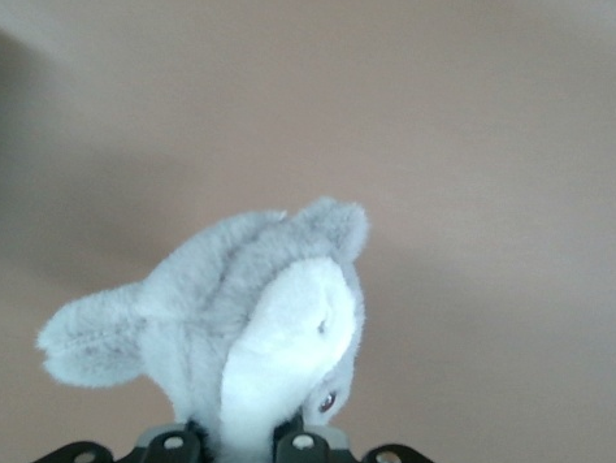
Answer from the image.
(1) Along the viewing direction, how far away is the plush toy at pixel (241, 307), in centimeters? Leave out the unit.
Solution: 12.6
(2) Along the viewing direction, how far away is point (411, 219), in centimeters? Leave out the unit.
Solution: 36.0
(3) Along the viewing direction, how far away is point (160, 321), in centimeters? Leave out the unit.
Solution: 13.0
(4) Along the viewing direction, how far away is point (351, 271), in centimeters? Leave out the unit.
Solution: 14.1
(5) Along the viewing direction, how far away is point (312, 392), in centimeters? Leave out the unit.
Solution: 13.0
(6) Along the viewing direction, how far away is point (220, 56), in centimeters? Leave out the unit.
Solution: 32.1
